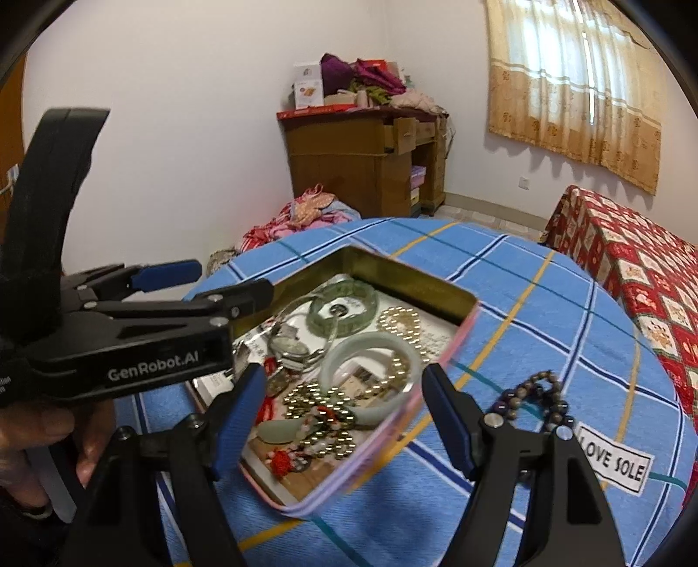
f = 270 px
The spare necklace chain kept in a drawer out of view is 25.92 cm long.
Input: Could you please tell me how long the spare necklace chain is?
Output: The spare necklace chain is 25.92 cm long.
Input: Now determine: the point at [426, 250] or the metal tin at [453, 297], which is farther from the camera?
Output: the point at [426, 250]
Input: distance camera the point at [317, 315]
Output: 239 millimeters
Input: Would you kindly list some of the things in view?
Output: Gripper, tin, bangles, beads, table, curtains, desk
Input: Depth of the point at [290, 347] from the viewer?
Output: 202 millimeters
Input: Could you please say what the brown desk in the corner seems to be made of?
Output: The desk seems to be made of wood.
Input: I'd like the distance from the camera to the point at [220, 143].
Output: 950 millimeters
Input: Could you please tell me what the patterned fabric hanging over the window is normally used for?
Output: It is a curtain, normally used to block light and give privacy.
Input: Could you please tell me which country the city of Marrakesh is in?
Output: Morocco
